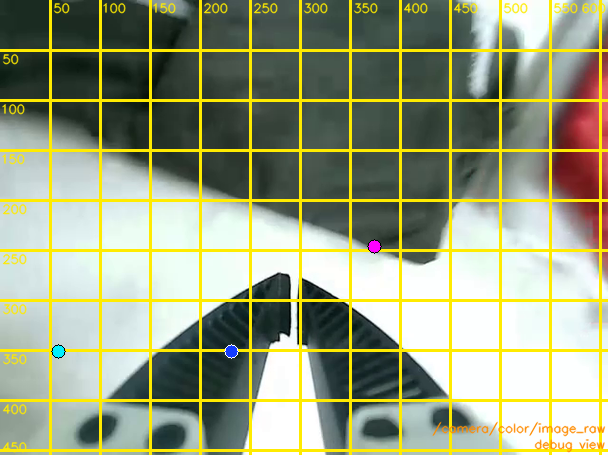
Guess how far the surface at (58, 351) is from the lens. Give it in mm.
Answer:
177 millimetres
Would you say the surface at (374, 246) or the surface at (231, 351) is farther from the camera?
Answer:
The surface at (374, 246)
